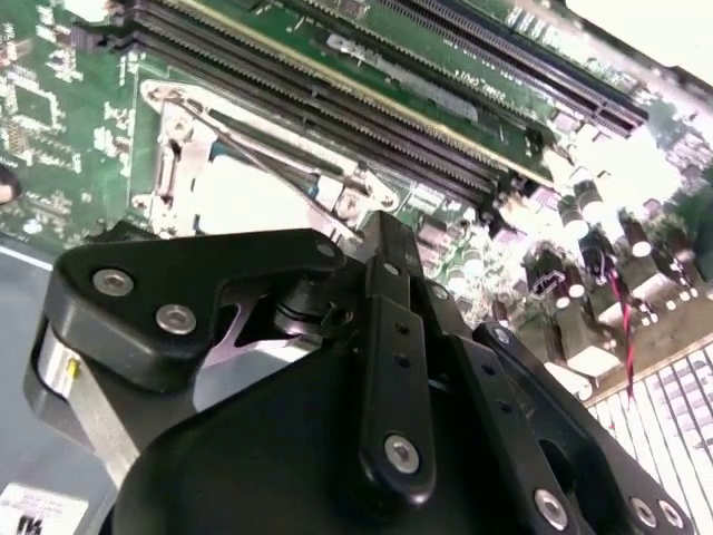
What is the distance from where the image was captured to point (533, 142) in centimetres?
13.9

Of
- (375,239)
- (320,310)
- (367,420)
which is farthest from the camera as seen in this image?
(375,239)

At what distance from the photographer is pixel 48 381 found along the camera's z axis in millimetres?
79

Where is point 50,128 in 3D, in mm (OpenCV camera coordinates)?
(-124, -55, 178)

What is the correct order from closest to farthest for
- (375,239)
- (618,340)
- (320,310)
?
1. (320,310)
2. (375,239)
3. (618,340)

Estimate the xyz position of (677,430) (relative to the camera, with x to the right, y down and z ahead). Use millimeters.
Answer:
(113, 58, 153)

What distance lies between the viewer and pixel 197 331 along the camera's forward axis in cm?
7.4

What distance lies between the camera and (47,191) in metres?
0.203

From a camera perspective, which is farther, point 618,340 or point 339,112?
point 618,340

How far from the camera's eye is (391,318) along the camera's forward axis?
0.313 feet

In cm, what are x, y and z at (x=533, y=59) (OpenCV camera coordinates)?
(5.1, -5.8, 12.5)

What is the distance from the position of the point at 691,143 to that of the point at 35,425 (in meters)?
0.273

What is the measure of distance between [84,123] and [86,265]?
13.0cm

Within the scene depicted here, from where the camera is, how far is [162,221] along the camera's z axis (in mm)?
196

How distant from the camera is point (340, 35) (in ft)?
0.420

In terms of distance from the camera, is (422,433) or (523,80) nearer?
(422,433)

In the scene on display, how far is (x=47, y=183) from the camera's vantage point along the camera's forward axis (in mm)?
199

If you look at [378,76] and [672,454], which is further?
[672,454]

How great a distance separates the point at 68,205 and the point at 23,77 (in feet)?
0.203

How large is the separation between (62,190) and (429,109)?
174 mm

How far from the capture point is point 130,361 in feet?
0.229

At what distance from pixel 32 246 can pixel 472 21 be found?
239mm

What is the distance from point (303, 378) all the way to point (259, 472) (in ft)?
0.068
